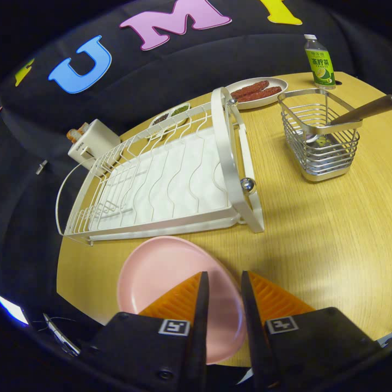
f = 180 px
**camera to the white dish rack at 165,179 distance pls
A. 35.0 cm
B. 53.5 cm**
A.

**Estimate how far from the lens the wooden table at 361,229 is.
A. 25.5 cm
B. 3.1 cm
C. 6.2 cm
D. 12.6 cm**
D.

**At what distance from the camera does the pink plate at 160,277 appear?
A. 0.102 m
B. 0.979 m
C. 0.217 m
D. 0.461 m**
C.

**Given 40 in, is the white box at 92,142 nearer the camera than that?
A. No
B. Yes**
B.

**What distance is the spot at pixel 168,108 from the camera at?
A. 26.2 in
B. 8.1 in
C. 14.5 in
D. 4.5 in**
A.

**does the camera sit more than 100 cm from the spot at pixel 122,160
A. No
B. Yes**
A.

